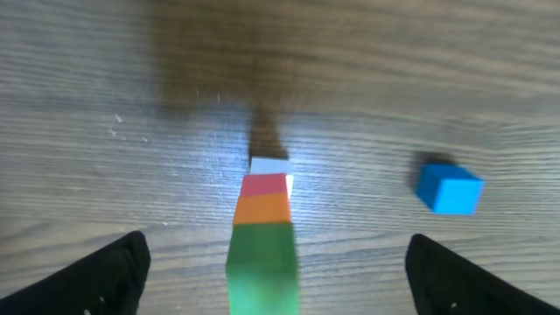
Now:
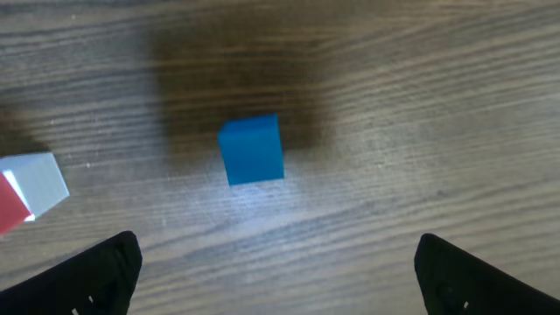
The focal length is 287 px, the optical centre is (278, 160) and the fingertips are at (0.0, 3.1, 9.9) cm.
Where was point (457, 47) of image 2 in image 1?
out of view
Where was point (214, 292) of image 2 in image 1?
[353, 284]
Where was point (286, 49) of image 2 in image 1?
[486, 124]
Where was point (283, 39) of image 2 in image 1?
[487, 118]
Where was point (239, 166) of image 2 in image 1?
[449, 200]
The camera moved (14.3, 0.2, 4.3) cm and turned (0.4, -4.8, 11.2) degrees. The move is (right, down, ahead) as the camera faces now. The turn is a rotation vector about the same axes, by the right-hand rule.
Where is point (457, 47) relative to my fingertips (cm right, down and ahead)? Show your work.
In image 1: out of view, so can't triangulate
Estimated depth ≈ 13.8 cm
Right of the camera = (x − centre x) × depth / focal length = (457 − 278) × 13.8 / 287 = 8.6 cm
Down from the camera = (y − centre y) × depth / focal length = (47 − 160) × 13.8 / 287 = -5.4 cm
From the fingertips = (right, down, depth) − fingertips = (8.6, -5.4, 13.8) − (0.0, 3.1, 9.9) = (8.6, -8.5, 3.9) cm
Between the fingers? no
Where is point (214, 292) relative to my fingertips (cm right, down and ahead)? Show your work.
In image 1: (353, 284)
Lens distortion: small
With the camera's turn undone = (353, 284) rotated by (-0.4, 4.8, -11.2) degrees = (403, 270)
Disparity in x = 403 − 214 = 189 px
Pixels from centre = 403 − 278 = 125 px
Depth = (focal length × move right − pixels from centre × move ahead) / disparity = (287 × 14.3 − 125 × 4.3) / 189 = (4104.1 − 537.5) / 189 = 3566.6 / 189 = 18.9 cm
Right of the camera = (x − centre x) × depth / focal length = (214 − 278) × 18.9 / 287 = -4.2 cm
Down from the camera = (y − centre y) × depth / focal length = (292 − 160) × 18.9 / 287 = 8.7 cm
From the fingertips = (right, down, depth) − fingertips = (-4.2, 8.7, 18.9) − (0.0, 3.1, 9.9) = (-4.2, 5.6, 9.0) cm
Between the fingers? no
